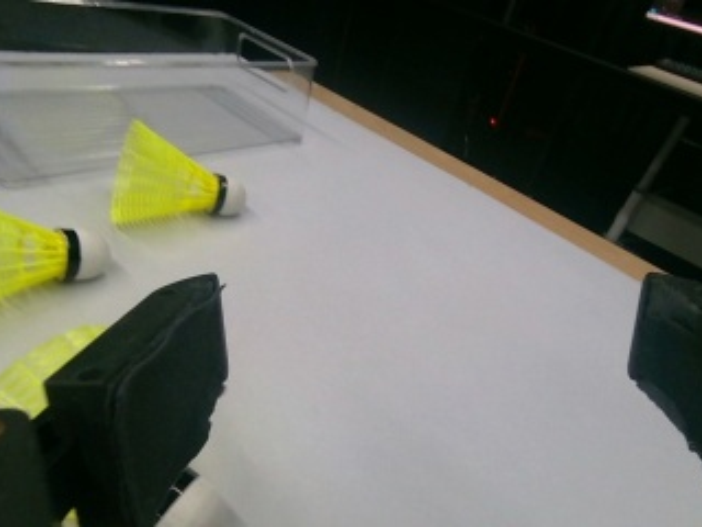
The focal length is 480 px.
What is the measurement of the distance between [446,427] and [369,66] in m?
1.557

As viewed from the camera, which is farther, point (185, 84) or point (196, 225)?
point (185, 84)

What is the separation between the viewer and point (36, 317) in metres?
0.237

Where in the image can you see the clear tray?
(143, 99)

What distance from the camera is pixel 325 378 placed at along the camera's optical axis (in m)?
0.242

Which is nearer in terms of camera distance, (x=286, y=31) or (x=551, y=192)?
(x=286, y=31)

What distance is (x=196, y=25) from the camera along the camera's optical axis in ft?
1.624

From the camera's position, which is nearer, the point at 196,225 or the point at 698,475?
the point at 698,475

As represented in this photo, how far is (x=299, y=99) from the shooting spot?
442mm

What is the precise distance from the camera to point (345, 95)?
1.664 metres

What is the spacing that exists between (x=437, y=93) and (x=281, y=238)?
135.9 cm

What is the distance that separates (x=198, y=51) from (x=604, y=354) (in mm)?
482

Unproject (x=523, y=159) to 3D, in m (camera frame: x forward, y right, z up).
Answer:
(1.730, 0.641, 0.387)

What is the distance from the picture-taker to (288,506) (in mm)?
187

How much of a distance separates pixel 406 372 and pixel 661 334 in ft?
0.601

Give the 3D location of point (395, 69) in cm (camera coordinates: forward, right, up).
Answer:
(156.3, 15.0, 64.0)

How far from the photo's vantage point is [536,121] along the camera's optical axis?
1.684m

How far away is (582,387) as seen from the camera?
27.6 cm
